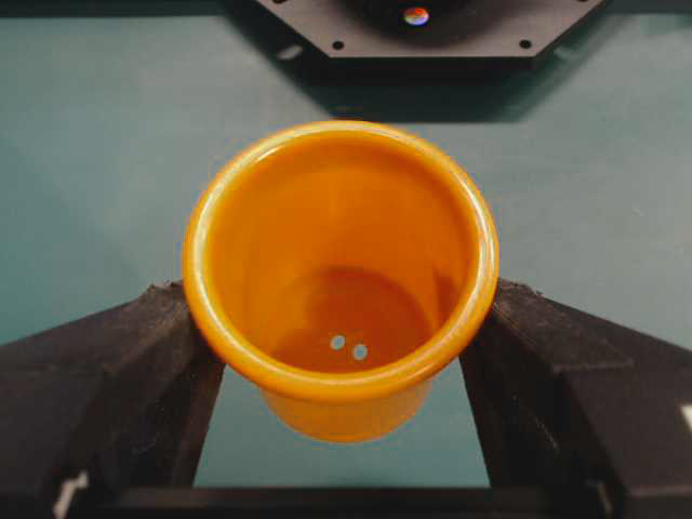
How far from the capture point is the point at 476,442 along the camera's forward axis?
0.589 ft

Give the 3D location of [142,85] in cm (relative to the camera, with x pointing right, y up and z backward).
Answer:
(-7.3, 6.4, -26.1)

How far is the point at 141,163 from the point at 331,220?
4.38 inches

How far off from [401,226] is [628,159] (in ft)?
0.396

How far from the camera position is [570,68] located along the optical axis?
10.07 inches

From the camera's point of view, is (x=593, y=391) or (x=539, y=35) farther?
(x=539, y=35)

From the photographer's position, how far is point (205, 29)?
277 mm

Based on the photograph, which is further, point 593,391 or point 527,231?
point 527,231

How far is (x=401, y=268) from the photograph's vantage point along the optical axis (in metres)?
0.156

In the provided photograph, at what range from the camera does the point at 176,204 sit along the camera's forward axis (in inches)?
8.99

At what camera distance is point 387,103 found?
0.250 m

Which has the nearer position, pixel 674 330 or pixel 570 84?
pixel 674 330

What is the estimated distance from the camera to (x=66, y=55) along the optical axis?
0.894 feet

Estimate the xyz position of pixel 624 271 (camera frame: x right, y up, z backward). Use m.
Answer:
(0.088, -0.005, -0.207)

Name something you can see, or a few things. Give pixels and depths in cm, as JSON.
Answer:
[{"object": "cup", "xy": [341, 276], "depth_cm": 16.2}]

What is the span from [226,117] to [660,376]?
199mm

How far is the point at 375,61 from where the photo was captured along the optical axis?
239 mm

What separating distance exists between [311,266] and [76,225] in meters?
0.104
